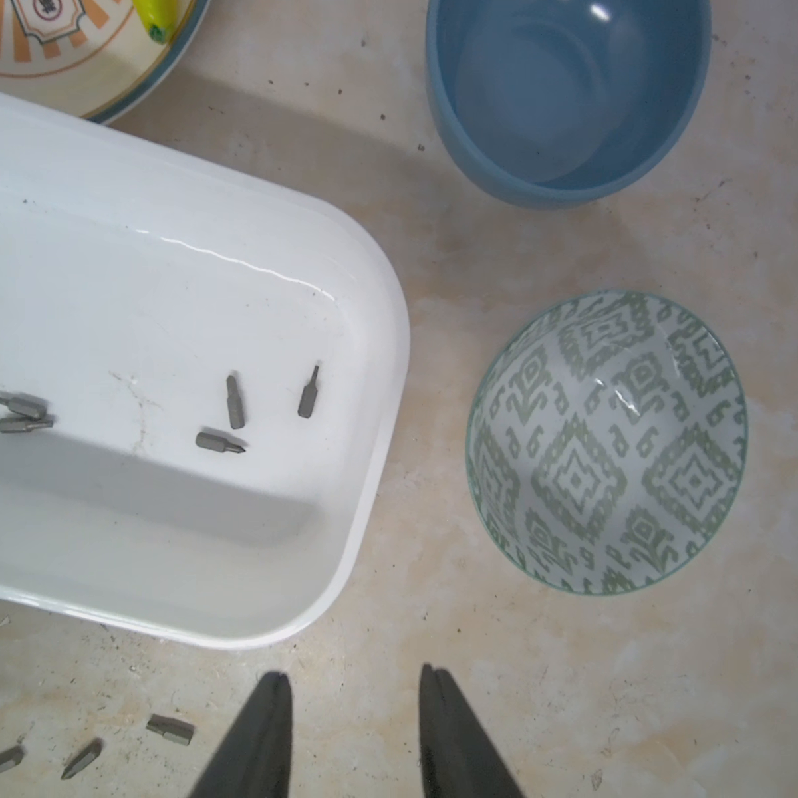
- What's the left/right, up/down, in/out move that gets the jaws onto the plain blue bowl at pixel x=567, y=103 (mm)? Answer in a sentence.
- It needs 97 millimetres right, 119 millimetres up and 201 millimetres forward.
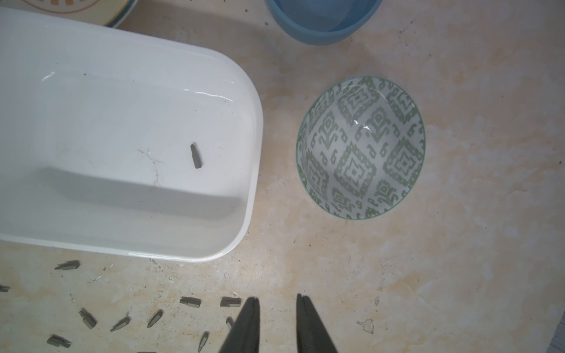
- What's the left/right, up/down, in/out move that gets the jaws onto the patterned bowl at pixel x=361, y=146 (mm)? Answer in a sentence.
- It needs 86 millimetres right, 24 millimetres up and 158 millimetres forward.
